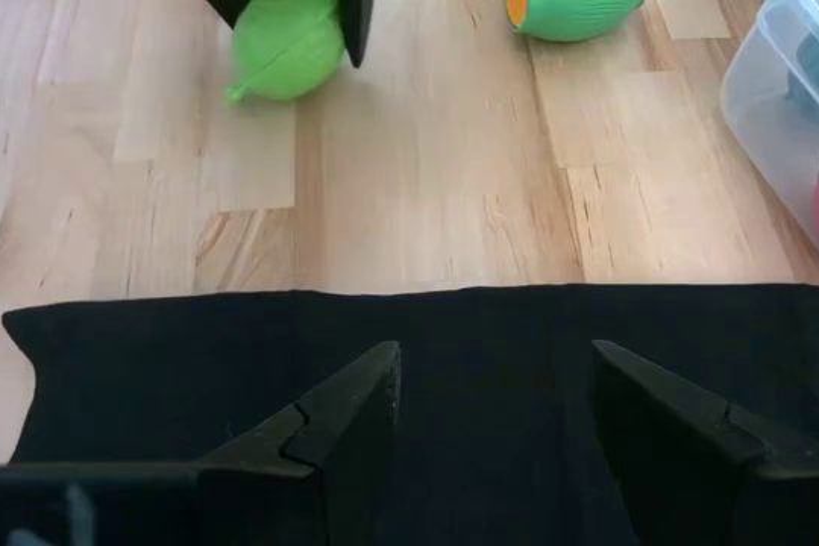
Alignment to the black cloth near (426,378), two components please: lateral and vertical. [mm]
23 left / 56 down

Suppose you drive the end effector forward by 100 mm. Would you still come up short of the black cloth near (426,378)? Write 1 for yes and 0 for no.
0

